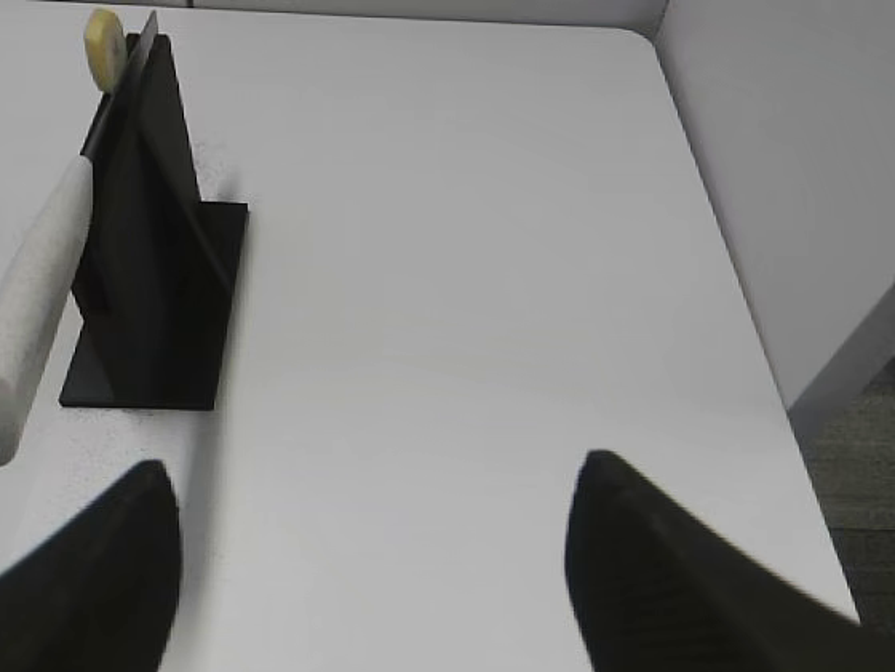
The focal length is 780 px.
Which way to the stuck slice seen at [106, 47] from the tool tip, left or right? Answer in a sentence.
To bring the tool in line with the stuck slice seen at [106, 47], nudge it left.

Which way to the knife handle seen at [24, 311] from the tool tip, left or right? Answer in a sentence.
To bring the tool in line with the knife handle seen at [24, 311], nudge it left.

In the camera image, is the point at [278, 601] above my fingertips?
No.

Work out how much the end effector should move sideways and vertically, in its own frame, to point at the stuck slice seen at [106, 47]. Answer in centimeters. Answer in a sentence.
In the end effector's frame, pointing the fingers straight at the stuck slice seen at [106, 47] calls for a shift of 11.5 centimeters to the left and 5.2 centimeters up.

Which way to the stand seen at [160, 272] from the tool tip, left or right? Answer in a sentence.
To bring the tool in line with the stand seen at [160, 272], nudge it left.

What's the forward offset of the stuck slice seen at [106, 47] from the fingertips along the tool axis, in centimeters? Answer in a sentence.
Along where the gripper points, the separation between its tips and the stuck slice seen at [106, 47] is 27.8 centimeters.

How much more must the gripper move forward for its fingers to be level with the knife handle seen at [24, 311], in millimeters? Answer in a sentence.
The forward distance from the fingertips along the tool axis to the knife handle seen at [24, 311] is 139 millimeters.

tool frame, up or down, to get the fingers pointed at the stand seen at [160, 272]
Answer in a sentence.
For pointing at the stand seen at [160, 272], the required vertical shift in gripper coordinates is down.

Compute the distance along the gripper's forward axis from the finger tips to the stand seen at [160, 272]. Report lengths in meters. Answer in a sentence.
Depth-wise, along the approach, the stand seen at [160, 272] lies in front of the fingers by 0.287 meters.

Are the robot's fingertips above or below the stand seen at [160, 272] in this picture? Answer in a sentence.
The robot's fingertips appear below the stand seen at [160, 272] in the picture.

